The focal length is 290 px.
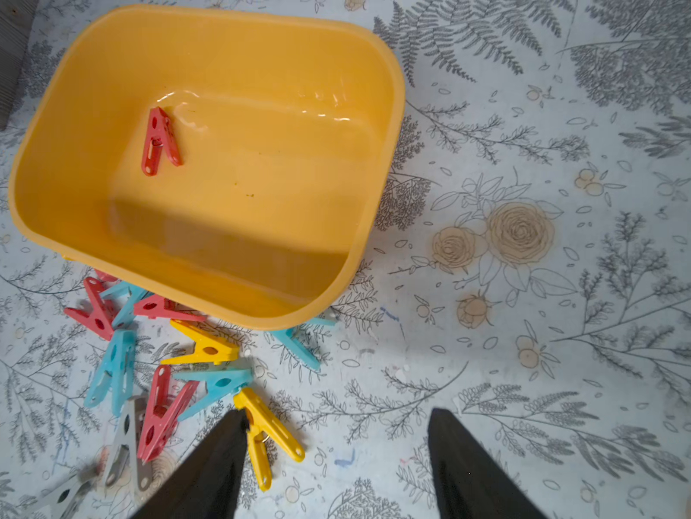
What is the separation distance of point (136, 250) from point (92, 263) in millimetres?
70

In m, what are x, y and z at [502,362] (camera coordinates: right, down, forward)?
(0.094, 0.058, 0.177)

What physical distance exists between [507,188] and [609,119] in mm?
76

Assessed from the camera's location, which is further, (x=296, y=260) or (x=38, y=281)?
(x=38, y=281)

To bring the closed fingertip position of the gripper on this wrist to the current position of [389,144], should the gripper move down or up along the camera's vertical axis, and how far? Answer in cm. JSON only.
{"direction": "up", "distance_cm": 10.4}

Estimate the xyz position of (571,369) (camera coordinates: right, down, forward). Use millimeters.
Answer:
(130, 59, 171)

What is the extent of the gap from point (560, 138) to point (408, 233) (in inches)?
4.54

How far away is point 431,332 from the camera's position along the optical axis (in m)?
0.187

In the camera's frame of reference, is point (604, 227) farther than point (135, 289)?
No

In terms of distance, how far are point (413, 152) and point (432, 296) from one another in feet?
0.322

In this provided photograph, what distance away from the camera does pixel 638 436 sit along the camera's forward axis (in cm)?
16.0

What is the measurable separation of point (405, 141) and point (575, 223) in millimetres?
120

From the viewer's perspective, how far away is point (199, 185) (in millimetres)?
235

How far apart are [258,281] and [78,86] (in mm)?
189

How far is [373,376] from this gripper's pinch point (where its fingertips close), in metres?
0.097

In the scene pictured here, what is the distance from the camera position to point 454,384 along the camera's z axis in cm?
17.9

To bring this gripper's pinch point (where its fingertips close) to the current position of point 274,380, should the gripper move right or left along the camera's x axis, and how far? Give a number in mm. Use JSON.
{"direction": "left", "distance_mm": 47}

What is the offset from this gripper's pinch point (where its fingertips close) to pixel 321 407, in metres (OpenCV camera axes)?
(-0.014, 0.040, 0.095)

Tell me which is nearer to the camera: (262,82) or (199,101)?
(262,82)

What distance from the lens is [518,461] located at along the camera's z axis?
0.167 m

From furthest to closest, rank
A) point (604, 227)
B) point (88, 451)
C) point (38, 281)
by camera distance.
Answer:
1. point (38, 281)
2. point (88, 451)
3. point (604, 227)

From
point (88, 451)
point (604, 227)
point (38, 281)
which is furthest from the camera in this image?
point (38, 281)

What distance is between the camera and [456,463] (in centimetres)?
7.6

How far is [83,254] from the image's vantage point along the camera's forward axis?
6.44 inches

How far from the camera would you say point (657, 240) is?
0.578 feet

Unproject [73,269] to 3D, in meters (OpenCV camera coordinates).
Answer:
(-0.237, 0.008, 0.246)

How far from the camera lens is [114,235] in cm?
23.4
